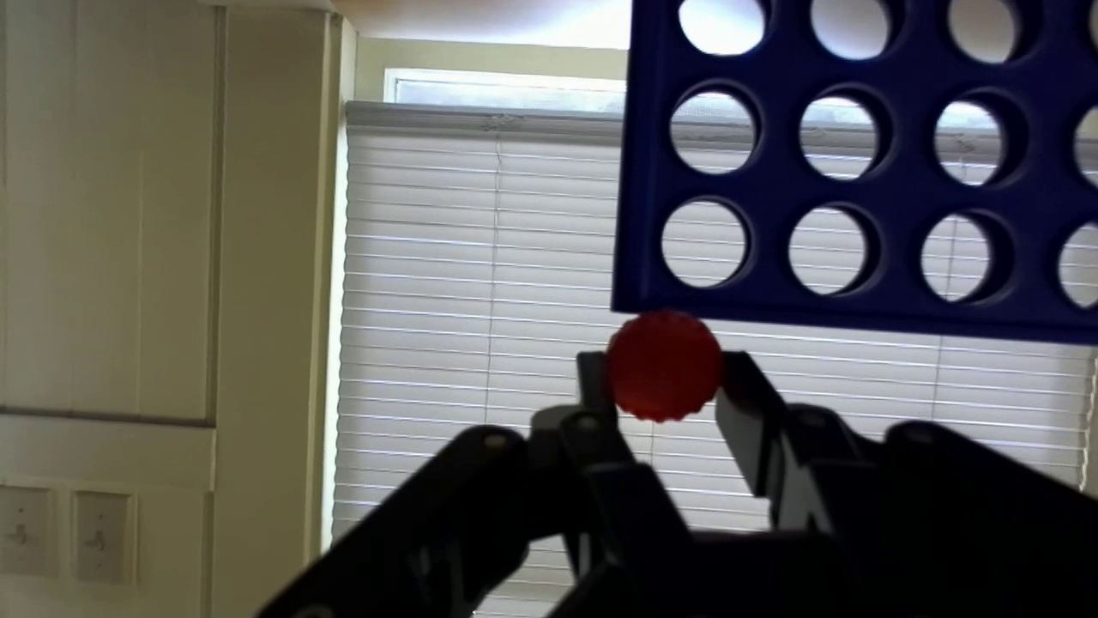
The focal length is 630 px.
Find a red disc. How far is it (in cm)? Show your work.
Pixel: (665, 361)
Endpoints: (609, 373), (723, 357)
Apparent span = sqrt((723 - 609)^2 + (373 - 357)^2) = 115 px
Physical span ≈ 2.9 cm
Distance = focal length * physical span / apparent span = 630 * 2.9 / 115 = 15.9 cm
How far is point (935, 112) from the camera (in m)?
0.17
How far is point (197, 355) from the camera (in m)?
0.77
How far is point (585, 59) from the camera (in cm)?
75.5
